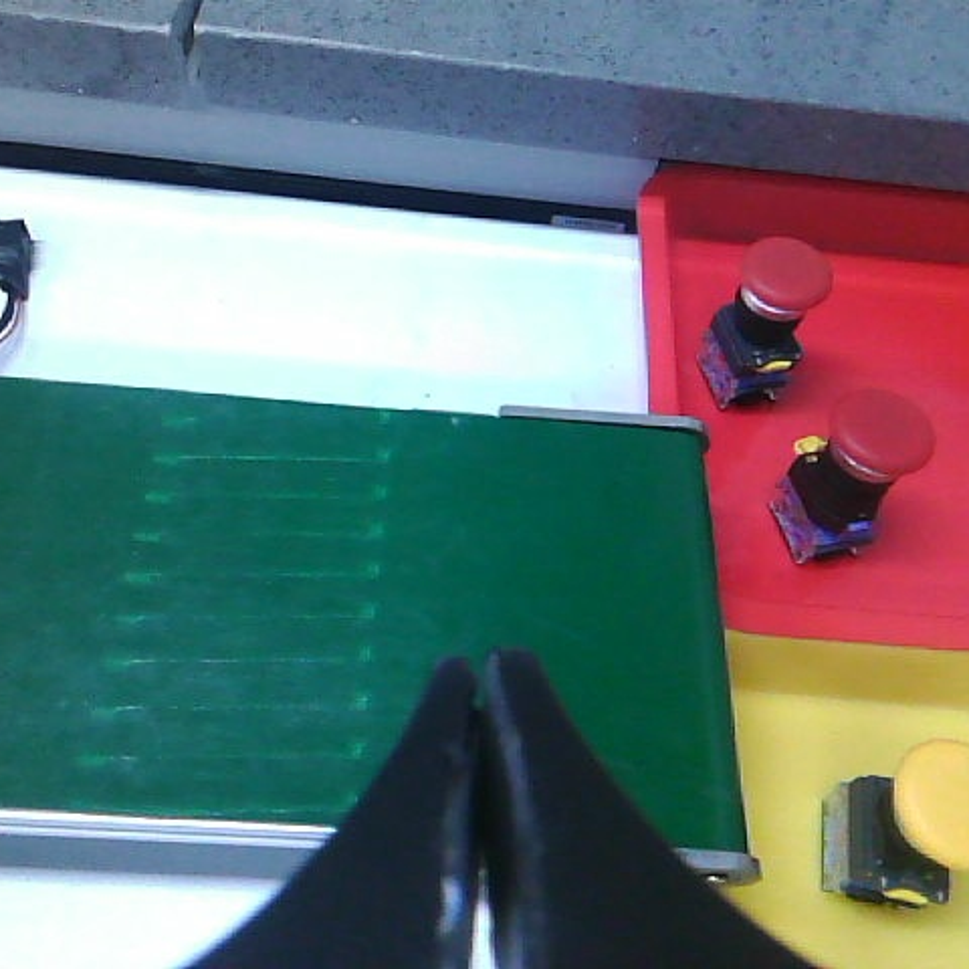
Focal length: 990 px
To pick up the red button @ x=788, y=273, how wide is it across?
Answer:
3.6 cm
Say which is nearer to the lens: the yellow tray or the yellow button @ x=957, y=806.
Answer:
The yellow button
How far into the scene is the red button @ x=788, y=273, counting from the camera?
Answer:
40.7 cm
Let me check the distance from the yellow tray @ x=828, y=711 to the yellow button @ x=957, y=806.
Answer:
9.1 cm
